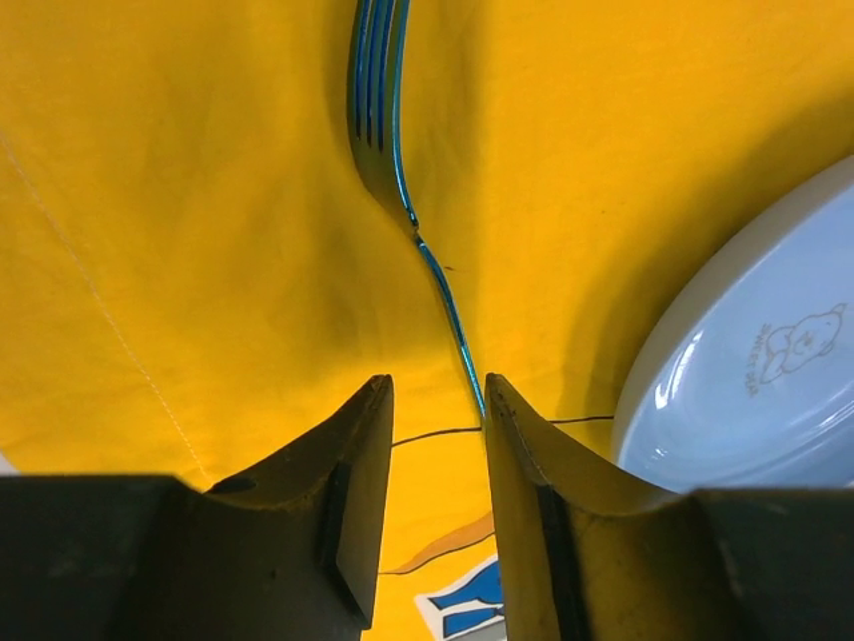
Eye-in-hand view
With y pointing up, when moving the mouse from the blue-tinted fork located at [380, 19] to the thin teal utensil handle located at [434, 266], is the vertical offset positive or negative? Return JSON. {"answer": "negative"}
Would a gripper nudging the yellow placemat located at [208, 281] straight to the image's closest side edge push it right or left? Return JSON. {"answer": "left"}
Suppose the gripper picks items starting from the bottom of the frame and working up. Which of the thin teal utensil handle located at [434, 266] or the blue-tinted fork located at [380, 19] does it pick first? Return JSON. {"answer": "the thin teal utensil handle"}
